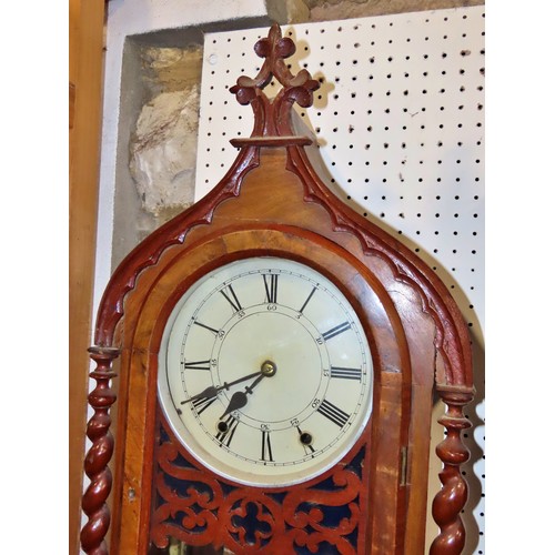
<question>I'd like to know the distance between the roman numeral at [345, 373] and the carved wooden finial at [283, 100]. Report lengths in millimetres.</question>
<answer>337 mm.</answer>
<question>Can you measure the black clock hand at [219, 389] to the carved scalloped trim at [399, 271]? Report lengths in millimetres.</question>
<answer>265 mm.</answer>
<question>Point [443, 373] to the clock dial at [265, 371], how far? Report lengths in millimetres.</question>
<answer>212 mm.</answer>
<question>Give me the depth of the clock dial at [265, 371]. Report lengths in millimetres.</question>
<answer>1114 mm.</answer>
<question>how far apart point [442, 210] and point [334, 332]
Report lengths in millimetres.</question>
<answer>320 mm.</answer>
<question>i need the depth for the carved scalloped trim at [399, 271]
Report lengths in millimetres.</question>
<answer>1066 mm.</answer>
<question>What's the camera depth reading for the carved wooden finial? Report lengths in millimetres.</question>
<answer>1123 mm.</answer>
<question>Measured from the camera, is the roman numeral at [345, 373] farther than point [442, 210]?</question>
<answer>No.</answer>
